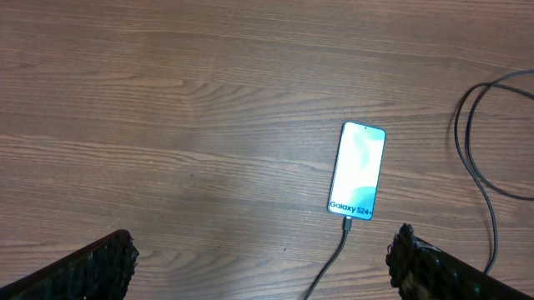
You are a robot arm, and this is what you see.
Lengthwise, the phone comes in at around 6.2 in.
The phone is roughly 2.9 in across.
In this image, the depth of the phone is roughly 18.0 in.
